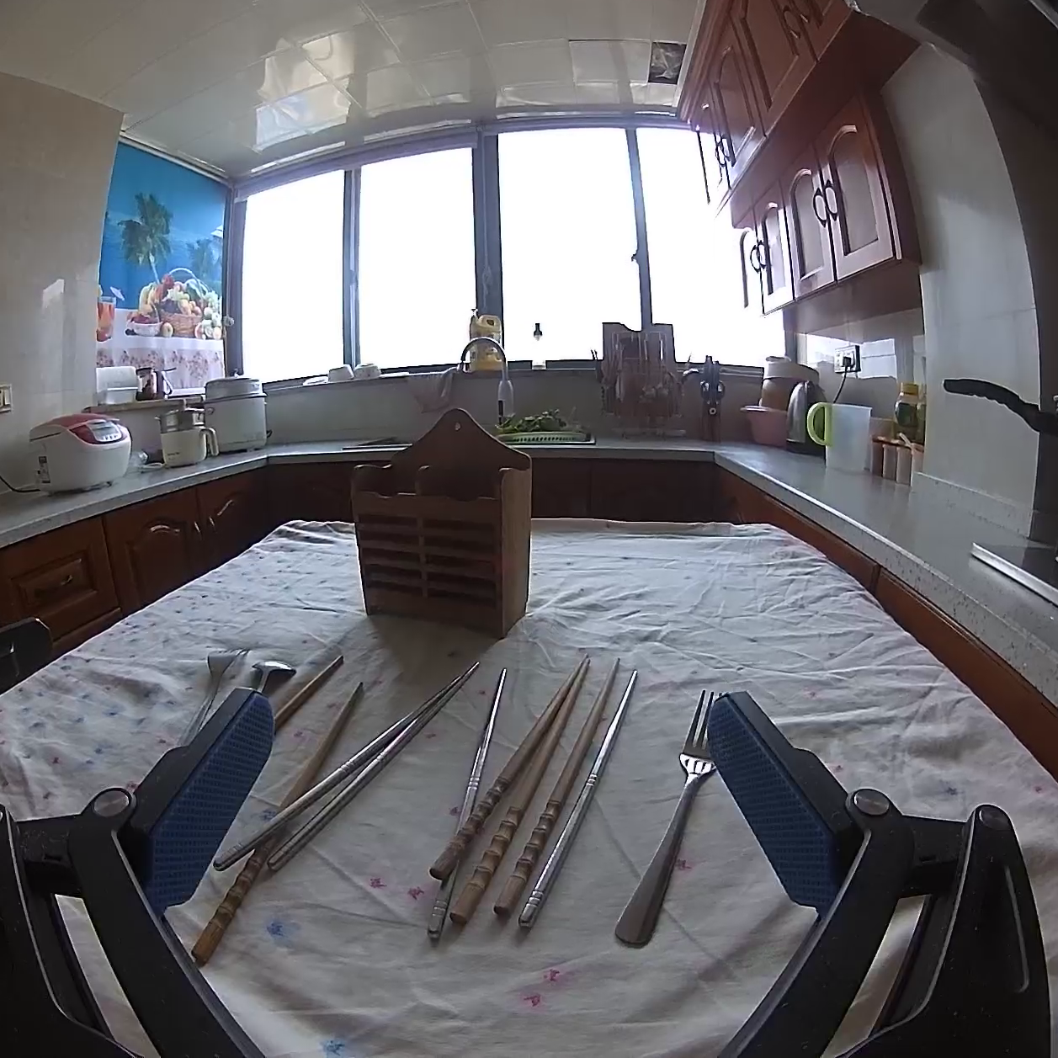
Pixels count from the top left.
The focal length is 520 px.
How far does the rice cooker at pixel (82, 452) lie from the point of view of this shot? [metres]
1.057 metres

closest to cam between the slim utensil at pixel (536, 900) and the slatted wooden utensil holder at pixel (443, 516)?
The slim utensil

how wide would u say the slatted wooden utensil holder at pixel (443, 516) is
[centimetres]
15.6 centimetres

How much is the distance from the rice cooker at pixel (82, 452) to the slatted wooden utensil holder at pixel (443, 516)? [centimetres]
124.4 centimetres

